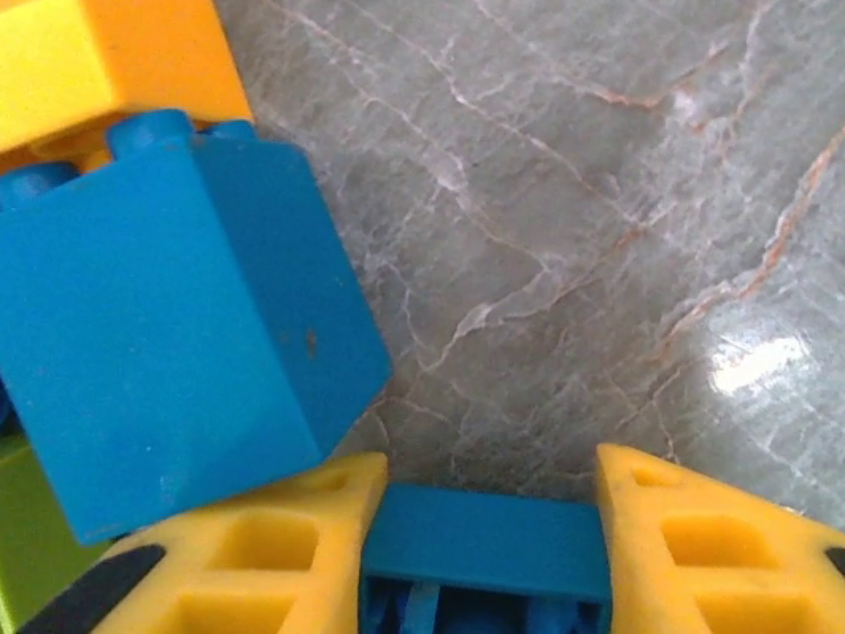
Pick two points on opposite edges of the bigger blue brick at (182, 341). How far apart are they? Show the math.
Actual span ≈ 3.7 cm
Opposite edges: (107, 166), (246, 489)
Span in pixels = √((246 − 107)² + (489 − 166)²) = 352 px
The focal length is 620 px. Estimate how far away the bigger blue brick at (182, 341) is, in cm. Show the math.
Depth = focal length × actual span / span in pixels = 620 × 3.7 / 352 = 6.5 cm
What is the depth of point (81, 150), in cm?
7.1
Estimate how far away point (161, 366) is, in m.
0.066
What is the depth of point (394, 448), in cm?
10.0
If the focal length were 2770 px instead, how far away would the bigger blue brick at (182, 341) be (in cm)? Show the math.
Depth = focal length × actual span / span in pixels = 2770 × 3.7 / 352 = 29.1 cm
